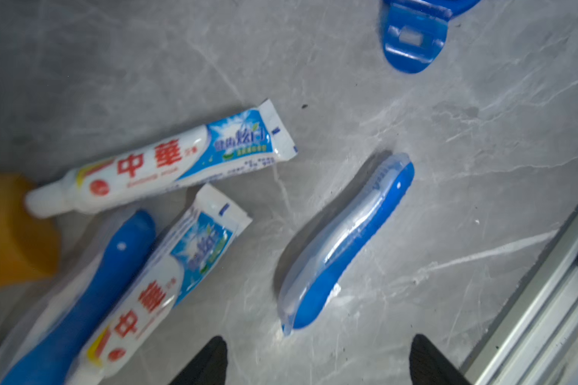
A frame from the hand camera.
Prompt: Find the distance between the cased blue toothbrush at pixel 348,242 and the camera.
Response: 133 mm.

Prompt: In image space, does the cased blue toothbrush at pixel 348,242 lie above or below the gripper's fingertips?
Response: Above.

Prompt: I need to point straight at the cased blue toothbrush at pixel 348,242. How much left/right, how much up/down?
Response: Right: 15 mm and up: 12 mm.

